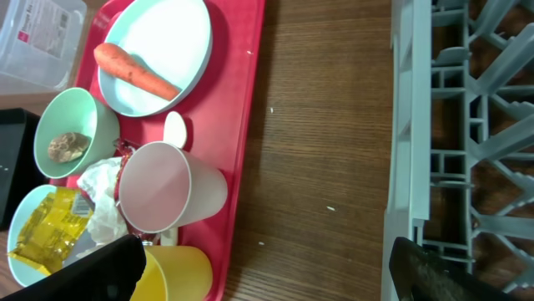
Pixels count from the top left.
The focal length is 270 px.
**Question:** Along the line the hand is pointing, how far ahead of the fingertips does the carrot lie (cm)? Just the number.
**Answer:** 27.8

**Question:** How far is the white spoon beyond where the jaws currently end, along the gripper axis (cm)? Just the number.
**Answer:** 23.3

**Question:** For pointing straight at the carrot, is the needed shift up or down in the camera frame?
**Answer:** up

